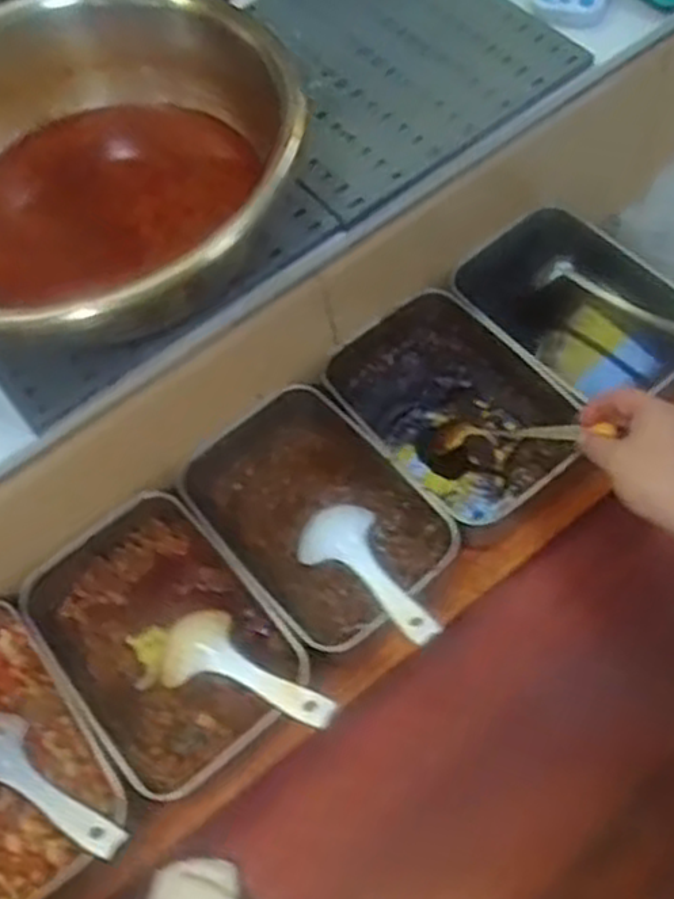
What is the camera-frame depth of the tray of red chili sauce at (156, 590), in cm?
77.3
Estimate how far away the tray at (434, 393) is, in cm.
87.4
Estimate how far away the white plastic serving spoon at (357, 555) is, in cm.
75.4
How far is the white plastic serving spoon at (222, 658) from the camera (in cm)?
72.7
